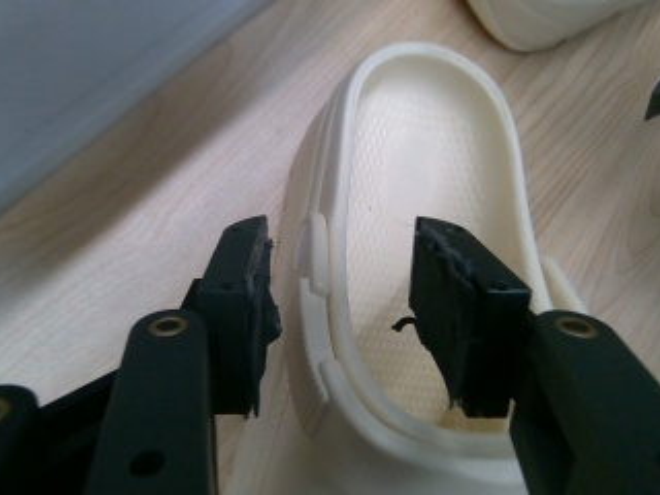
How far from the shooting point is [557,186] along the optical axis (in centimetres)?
24.5

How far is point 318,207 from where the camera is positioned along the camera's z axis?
0.134 m

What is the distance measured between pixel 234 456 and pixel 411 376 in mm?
76

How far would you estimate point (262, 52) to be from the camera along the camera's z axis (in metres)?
0.213

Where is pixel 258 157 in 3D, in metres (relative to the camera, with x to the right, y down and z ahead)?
(-0.033, -0.041, 0.201)

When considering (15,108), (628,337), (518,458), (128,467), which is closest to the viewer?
(128,467)

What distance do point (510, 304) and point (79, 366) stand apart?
0.515 ft

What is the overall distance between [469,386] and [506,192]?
11.3cm

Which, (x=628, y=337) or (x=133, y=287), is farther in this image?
(x=628, y=337)

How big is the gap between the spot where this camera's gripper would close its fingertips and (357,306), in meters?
0.062

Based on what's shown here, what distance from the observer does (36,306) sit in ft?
0.537

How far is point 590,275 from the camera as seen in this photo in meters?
0.239

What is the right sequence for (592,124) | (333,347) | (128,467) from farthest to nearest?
(592,124)
(333,347)
(128,467)

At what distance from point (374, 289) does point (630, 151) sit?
0.623 feet

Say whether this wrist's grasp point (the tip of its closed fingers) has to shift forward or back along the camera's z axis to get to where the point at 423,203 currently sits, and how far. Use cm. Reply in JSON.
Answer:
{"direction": "forward", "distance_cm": 7.2}

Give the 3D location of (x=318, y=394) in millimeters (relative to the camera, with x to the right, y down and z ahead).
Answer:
(-3, 32, 96)

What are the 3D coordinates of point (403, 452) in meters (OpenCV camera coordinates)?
(0.015, 0.042, 0.092)

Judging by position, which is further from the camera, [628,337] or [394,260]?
[628,337]

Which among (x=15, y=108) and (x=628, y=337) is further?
(x=628, y=337)

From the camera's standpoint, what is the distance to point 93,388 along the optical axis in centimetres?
6.7

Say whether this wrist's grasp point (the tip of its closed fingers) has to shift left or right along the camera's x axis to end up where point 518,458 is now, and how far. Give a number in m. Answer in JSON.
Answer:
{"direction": "right", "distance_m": 0.030}

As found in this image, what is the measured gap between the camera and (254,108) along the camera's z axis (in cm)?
20.5

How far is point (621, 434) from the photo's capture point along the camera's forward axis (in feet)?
0.178

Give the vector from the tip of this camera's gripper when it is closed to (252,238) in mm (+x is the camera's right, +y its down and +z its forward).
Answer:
(-19, -4, -15)

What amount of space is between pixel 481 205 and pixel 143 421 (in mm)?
159

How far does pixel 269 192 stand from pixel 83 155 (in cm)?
8.0

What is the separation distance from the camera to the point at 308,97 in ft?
0.704
